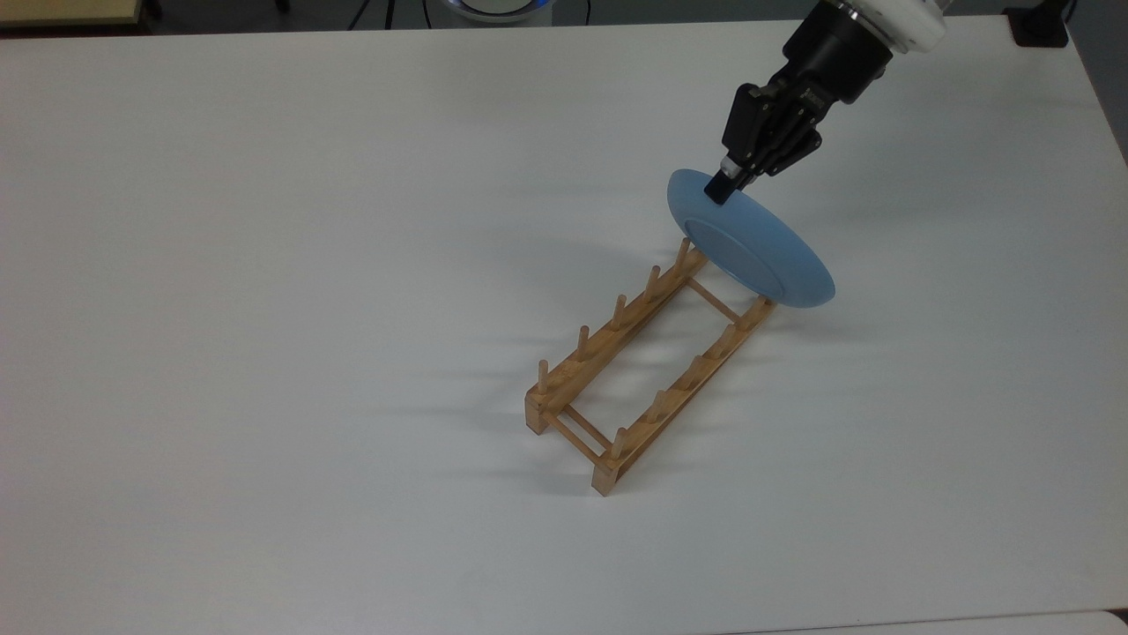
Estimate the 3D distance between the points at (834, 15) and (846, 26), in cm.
1.4
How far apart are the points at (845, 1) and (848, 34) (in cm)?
2.9
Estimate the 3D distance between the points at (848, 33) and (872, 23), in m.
0.021
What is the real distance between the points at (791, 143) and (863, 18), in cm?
11.2
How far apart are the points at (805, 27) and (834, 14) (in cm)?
2.5
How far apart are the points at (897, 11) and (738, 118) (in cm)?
13.9
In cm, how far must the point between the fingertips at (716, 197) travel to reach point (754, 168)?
4.1
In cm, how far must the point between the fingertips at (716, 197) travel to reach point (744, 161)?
4.4
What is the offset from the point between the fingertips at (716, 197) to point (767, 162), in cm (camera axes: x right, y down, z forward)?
4.1, -2.7, -1.7
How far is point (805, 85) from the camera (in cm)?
63.4
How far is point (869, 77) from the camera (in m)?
0.627
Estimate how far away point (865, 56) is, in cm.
61.2
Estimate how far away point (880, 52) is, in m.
0.613
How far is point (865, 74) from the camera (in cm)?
62.3
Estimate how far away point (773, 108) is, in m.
0.639
